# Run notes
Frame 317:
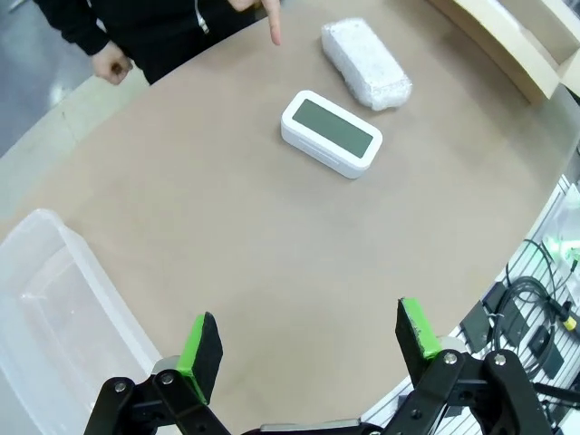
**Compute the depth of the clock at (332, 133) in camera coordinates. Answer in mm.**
427mm.

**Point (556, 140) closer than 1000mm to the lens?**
Yes.

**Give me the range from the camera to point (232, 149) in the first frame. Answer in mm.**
461mm.

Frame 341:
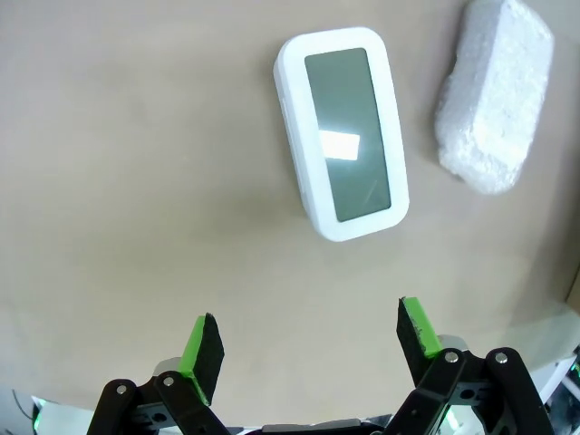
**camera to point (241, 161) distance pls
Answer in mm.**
239mm.

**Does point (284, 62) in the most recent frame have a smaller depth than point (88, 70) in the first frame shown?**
Yes.

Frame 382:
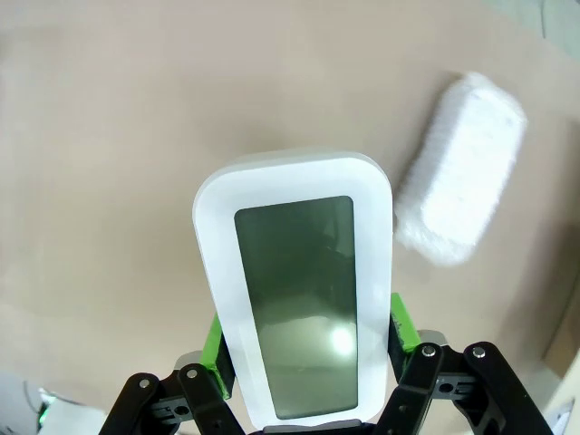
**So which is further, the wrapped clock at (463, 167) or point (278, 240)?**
The wrapped clock at (463, 167).

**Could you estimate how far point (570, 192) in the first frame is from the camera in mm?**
645mm.

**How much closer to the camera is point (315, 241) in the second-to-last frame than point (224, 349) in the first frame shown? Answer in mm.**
138mm.

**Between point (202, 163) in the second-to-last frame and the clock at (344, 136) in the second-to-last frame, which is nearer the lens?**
The clock at (344, 136) in the second-to-last frame.

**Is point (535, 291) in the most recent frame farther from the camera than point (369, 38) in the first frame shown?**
No.

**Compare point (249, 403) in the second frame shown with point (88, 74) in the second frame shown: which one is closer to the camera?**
Point (88, 74) in the second frame shown.

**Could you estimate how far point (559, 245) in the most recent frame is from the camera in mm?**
332mm.

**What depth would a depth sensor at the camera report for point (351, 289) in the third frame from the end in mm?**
435mm.

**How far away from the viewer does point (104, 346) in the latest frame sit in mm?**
332mm.

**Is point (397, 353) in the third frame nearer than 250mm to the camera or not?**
Yes.

